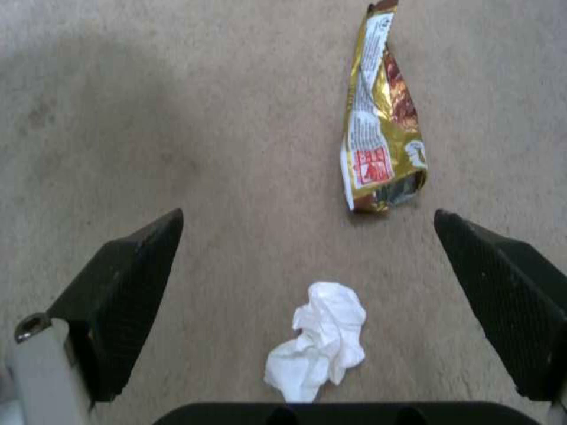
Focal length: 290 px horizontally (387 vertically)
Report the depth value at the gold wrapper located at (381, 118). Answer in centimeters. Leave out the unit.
28.1
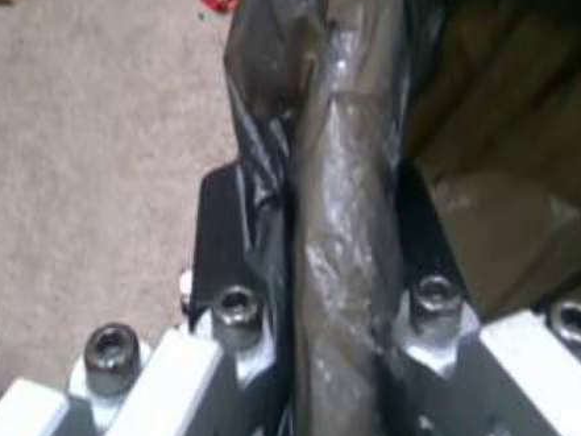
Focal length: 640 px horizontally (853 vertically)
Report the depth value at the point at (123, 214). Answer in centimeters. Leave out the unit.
65.6
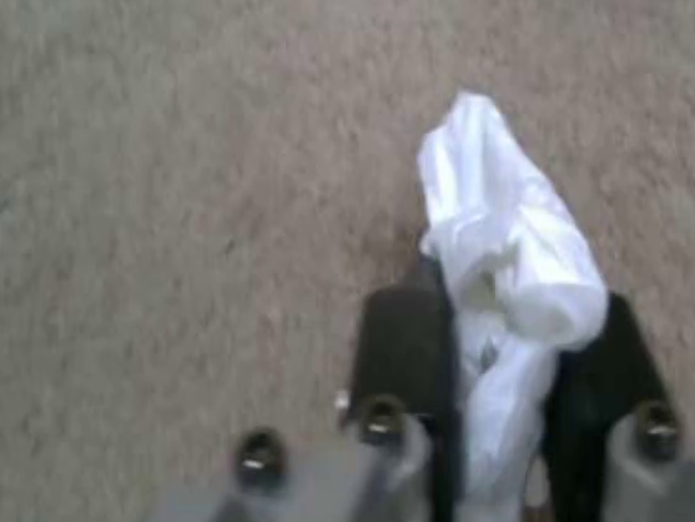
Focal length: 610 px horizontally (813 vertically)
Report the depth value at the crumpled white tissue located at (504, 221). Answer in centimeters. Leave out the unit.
10.4
